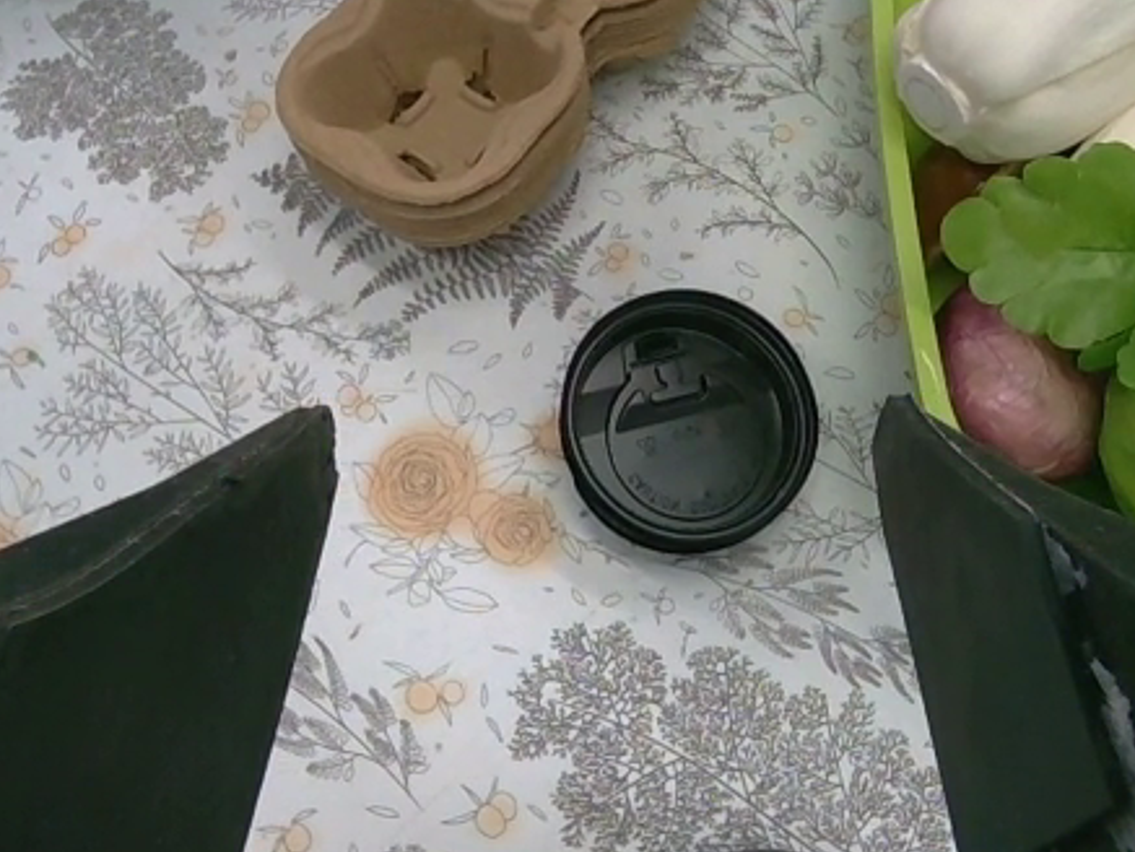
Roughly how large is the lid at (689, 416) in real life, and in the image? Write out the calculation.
Real size ≈ 9.3 cm
Edges: (689, 292), (689, 551)
Size in the image = 551 − 292 = 259 px
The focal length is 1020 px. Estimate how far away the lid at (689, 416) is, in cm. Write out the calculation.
Depth = focal length × real size ÷ size in the image = 1020 × 9.3 ÷ 259 = 36.6 cm
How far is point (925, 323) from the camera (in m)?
0.33
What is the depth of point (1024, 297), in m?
0.30
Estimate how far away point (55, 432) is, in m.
0.41
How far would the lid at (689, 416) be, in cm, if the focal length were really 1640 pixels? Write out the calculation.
Depth = focal length × real size ÷ size in the image = 1640 × 9.3 ÷ 259 = 58.9 cm
